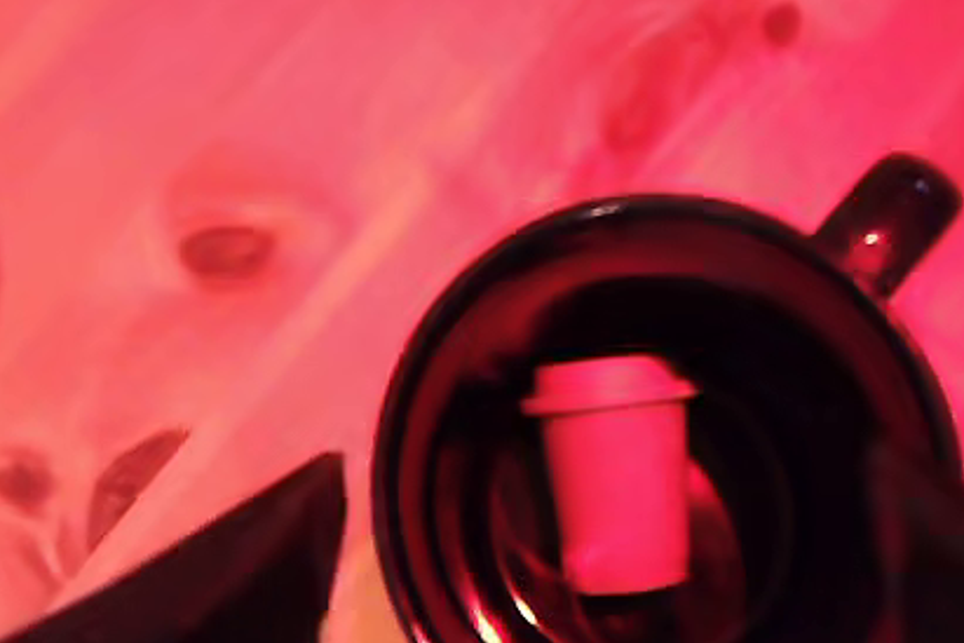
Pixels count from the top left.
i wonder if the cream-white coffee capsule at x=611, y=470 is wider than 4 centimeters No.
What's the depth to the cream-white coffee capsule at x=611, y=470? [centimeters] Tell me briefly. Roughly 19.4 centimeters from the viewpoint.
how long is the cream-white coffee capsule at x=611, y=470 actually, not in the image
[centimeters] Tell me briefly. About 4.1 centimeters, I think.
